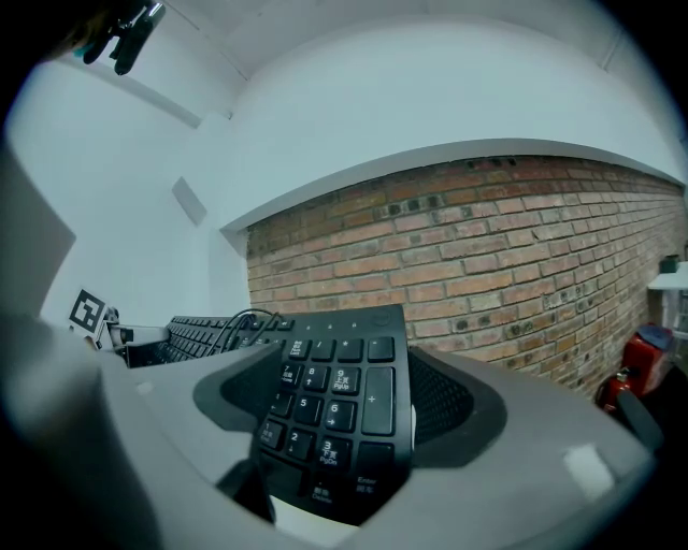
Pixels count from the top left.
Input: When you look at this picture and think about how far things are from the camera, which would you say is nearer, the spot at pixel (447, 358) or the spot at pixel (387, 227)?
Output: The spot at pixel (447, 358).
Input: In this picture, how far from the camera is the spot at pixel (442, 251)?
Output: 461 millimeters.
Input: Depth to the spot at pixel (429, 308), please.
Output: 465 millimeters.
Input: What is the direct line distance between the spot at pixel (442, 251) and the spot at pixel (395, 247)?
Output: 151 millimeters.
